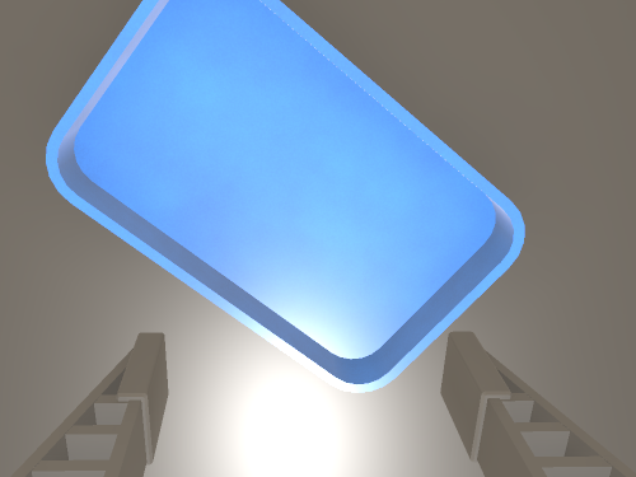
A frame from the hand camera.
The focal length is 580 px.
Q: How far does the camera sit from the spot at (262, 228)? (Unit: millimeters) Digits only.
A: 242
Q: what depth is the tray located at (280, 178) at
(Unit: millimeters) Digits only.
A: 234
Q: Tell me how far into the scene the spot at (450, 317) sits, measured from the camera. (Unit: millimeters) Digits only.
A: 242
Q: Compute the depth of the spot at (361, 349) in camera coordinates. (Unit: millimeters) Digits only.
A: 267
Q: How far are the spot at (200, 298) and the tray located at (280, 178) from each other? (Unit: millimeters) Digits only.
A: 66
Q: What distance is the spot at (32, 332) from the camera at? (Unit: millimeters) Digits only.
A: 254
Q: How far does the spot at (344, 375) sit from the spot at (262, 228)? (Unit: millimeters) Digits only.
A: 73
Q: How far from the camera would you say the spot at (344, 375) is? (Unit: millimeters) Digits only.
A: 254
